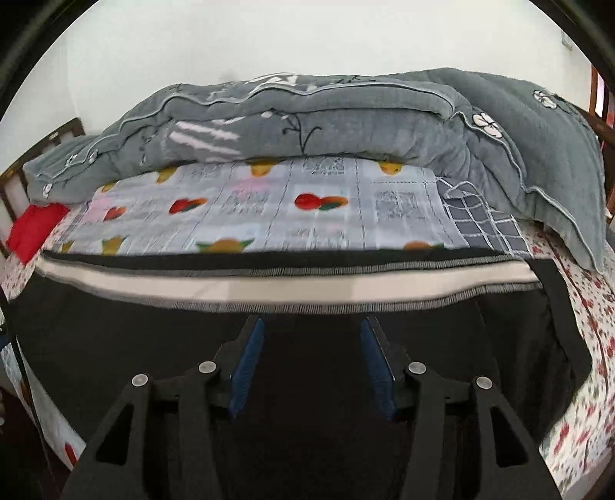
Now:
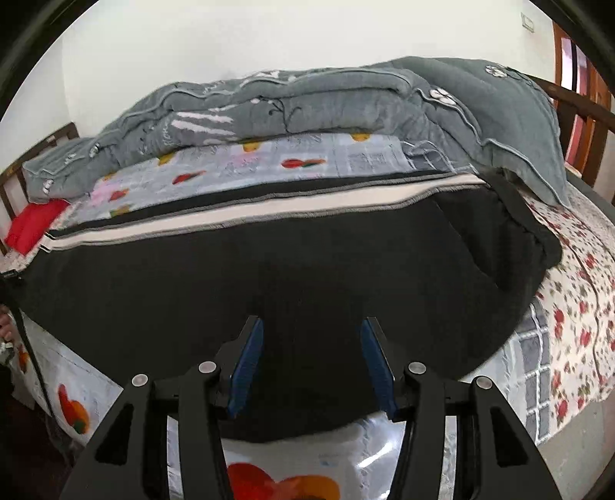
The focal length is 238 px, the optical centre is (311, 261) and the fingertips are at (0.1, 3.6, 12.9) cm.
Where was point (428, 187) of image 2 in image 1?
[473, 281]
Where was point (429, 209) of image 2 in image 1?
[468, 314]
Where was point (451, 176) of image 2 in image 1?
[500, 263]
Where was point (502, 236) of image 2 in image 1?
[540, 362]
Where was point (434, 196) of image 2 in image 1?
[478, 297]
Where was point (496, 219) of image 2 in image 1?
[540, 340]
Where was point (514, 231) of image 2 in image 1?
[553, 357]
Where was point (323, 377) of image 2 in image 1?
out of view
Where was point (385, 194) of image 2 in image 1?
[419, 283]
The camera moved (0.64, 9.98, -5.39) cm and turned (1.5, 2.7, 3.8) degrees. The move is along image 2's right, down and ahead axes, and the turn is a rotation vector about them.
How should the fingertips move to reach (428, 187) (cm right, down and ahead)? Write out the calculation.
In image 1: (473, 281)
Lens distortion: too large to triangulate
Depth by eye ≈ 24.7 cm
Right of the camera ≈ 13.8 cm
Down from the camera ≈ -8.7 cm
Offset = (right, down, depth) − fingertips = (13.8, -8.7, 24.7) − (0.1, 3.6, 12.9) = (13.7, -12.3, 11.8) cm
Between the fingers? no
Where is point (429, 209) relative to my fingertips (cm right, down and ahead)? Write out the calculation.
In image 1: (468, 314)
Lens distortion: too large to triangulate
Depth by eye ≈ 22.6 cm
Right of the camera ≈ 12.4 cm
Down from the camera ≈ -5.5 cm
Offset = (right, down, depth) − fingertips = (12.4, -5.5, 22.6) − (0.1, 3.6, 12.9) = (12.3, -9.1, 9.7) cm
Between the fingers? no
